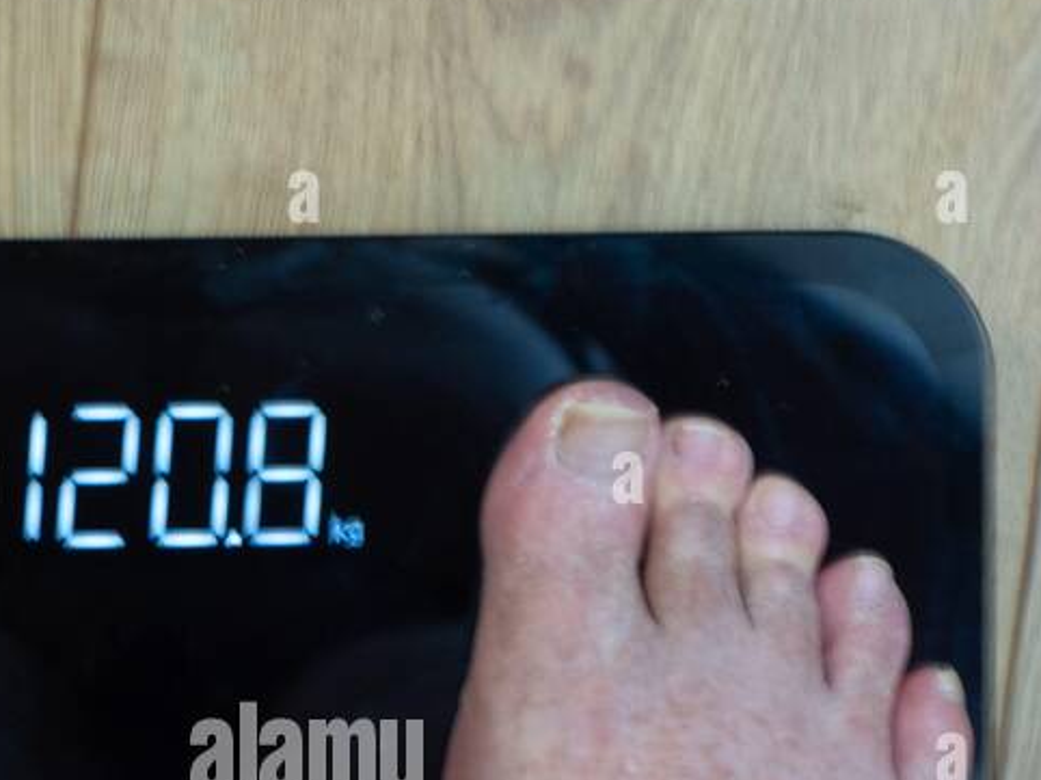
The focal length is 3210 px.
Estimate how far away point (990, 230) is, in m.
0.59
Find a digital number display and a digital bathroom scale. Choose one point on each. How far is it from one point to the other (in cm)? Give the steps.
Digital number display: at (182, 476), depth ≈ 58.7 cm
Digital bathroom scale: at (109, 580), depth ≈ 58.6 cm
Gap across the image ≈ 2.3 cm
Depth gap = 58.7 − 58.6 = 0.1 cm
Distance = √(gap across the image² + depth gap²) = √(2.3² + 0.1²) = 2.3 cm
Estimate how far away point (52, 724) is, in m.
0.59
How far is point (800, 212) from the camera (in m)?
0.59
